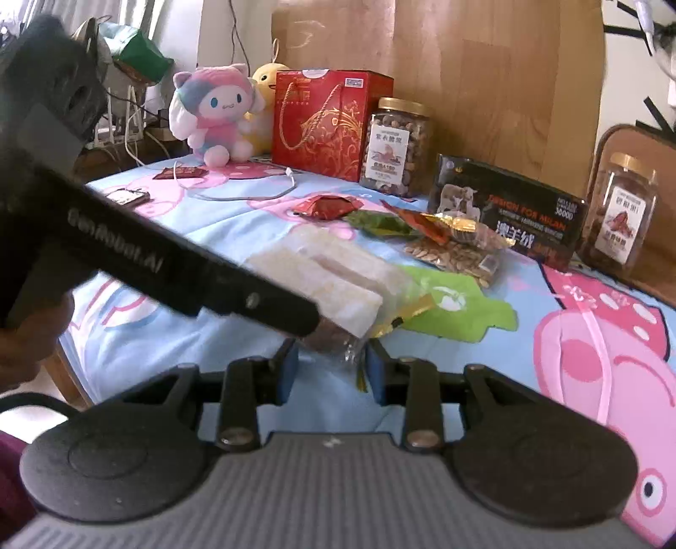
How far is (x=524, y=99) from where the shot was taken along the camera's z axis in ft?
1.306

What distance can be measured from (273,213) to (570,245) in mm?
334

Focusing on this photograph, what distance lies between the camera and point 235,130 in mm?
549

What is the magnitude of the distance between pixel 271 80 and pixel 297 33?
0.201m

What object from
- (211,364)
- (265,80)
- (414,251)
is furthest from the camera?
(265,80)

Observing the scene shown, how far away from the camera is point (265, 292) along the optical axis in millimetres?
109

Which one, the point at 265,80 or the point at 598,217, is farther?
the point at 265,80

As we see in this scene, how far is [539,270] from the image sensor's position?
28.1 centimetres

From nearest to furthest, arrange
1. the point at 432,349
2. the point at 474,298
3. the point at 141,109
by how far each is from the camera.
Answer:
1. the point at 432,349
2. the point at 474,298
3. the point at 141,109

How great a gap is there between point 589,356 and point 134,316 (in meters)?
0.313

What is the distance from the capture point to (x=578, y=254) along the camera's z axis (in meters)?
0.363

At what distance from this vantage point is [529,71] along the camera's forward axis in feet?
1.210

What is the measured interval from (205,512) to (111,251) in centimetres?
7.2

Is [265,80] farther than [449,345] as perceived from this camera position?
Yes

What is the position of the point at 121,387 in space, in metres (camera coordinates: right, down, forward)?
(-0.106, 0.059, 0.126)

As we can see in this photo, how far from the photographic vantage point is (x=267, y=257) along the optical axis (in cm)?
16.0

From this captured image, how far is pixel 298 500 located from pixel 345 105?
0.532 m

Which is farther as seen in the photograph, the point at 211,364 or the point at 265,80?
the point at 265,80

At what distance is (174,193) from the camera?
14.96 inches

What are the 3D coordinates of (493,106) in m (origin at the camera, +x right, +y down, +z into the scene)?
(0.285, -0.289, 0.439)

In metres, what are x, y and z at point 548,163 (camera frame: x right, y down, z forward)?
(0.373, -0.184, 0.419)

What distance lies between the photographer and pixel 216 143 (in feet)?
1.734

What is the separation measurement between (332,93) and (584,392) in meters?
0.524
